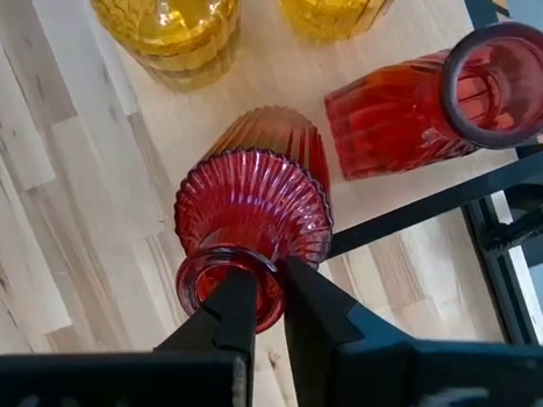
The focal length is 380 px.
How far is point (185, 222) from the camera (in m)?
0.134
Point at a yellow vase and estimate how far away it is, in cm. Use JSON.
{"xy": [177, 34], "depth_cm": 14.6}
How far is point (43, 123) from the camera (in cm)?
37.0
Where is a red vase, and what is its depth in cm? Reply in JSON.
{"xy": [470, 98], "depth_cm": 13.6}
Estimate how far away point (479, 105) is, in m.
0.136
